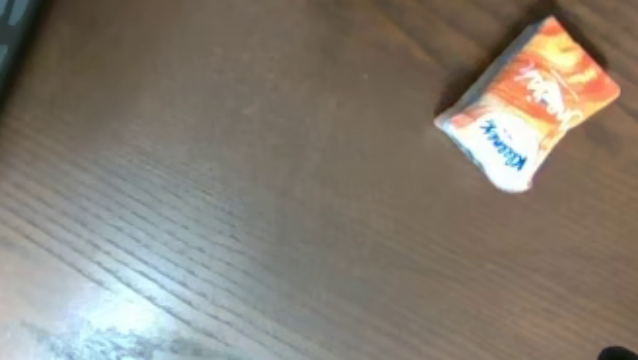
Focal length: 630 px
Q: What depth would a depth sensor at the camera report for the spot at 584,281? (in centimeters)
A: 35.0
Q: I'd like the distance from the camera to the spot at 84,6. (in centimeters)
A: 32.0
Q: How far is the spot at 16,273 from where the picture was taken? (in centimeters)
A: 33.0
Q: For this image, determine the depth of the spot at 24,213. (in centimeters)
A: 32.7
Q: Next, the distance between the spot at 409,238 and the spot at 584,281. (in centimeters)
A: 9.8
